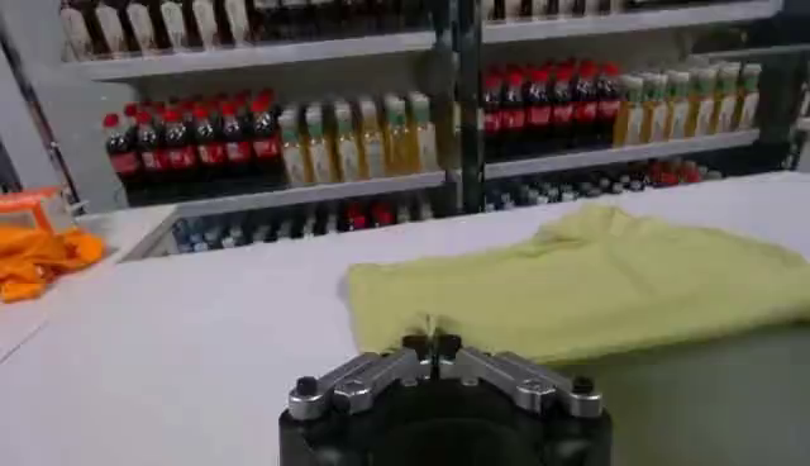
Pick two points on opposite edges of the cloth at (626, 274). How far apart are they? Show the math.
Physical span: about 49.8 cm
Edges: (353, 323), (783, 247)
Span in pixels = sqrt((783 - 353)^2 + (323 - 247)^2) = 437 px
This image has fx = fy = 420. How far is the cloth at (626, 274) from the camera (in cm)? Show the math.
Depth = focal length * physical span / span in pixels = 420 * 49.8 / 437 = 47.9 cm
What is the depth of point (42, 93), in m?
0.942
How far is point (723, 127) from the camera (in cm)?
125.9
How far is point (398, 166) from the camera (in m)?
1.158
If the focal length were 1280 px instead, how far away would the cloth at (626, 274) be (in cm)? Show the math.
Depth = focal length * physical span / span in pixels = 1280 * 49.8 / 437 = 145.9 cm
